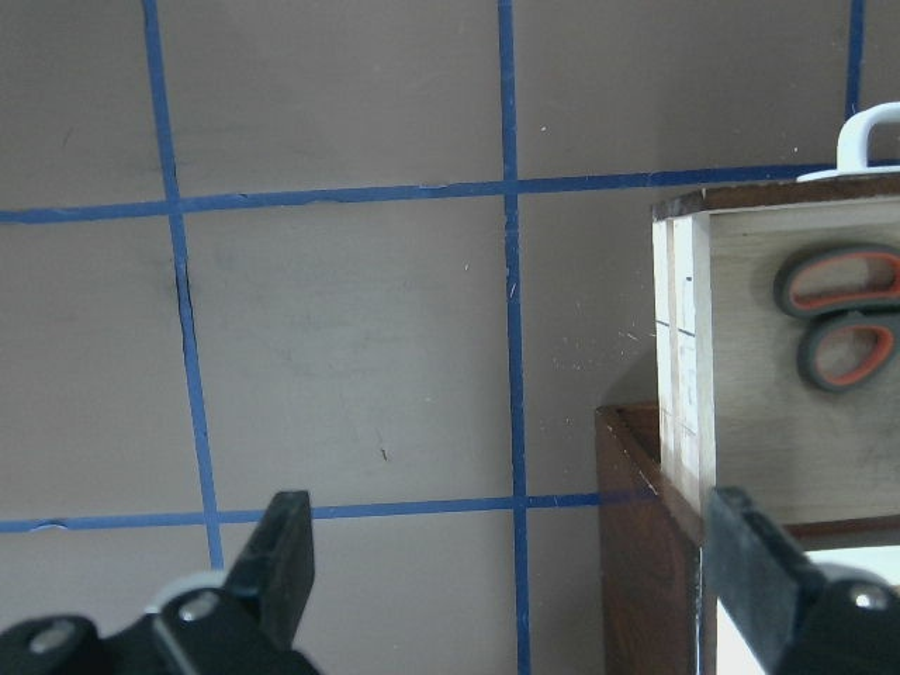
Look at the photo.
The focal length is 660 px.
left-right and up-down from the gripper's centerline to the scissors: Right: 193 millimeters; up: 23 millimeters
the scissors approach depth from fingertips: 211 millimeters
